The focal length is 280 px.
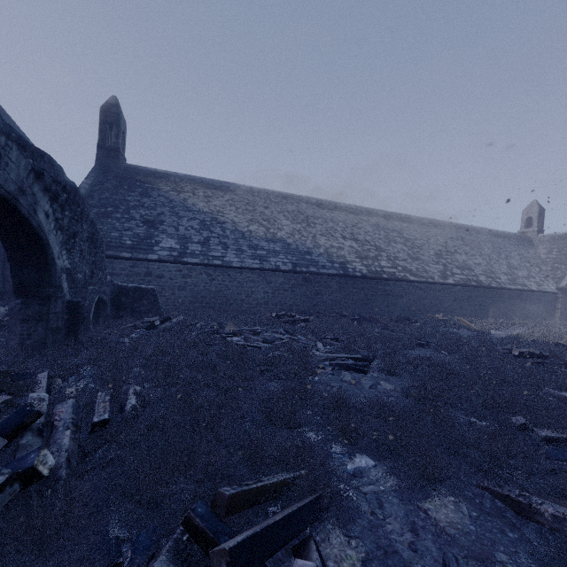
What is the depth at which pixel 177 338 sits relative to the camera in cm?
852

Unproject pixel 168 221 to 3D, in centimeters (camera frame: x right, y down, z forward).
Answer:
(-641, -344, 1584)

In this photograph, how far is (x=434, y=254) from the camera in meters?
22.5

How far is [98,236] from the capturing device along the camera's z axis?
9062 mm

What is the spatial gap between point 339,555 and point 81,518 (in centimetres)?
230

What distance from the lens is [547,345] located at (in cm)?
1159

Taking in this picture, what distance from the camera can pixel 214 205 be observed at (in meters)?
18.3

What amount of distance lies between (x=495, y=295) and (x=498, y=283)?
37.3 inches

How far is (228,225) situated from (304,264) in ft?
17.1

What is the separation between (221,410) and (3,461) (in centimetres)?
256

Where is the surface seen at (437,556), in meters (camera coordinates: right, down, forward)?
(1.41, 2.51, 2.60)

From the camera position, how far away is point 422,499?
10.8 ft

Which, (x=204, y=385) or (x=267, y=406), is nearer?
(x=267, y=406)

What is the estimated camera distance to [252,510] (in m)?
2.85

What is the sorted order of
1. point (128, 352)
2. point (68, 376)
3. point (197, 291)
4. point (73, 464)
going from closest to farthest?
1. point (73, 464)
2. point (68, 376)
3. point (128, 352)
4. point (197, 291)

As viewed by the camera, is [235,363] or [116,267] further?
[116,267]

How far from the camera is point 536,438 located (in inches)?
174

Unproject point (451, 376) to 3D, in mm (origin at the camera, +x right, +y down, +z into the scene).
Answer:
(3877, 2158, 6547)

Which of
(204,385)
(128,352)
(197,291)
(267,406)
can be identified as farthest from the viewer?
(197,291)

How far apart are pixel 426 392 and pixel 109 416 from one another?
576cm

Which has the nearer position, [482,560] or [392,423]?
[482,560]

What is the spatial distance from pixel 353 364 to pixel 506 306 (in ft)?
69.3

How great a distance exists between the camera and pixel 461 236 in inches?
1056
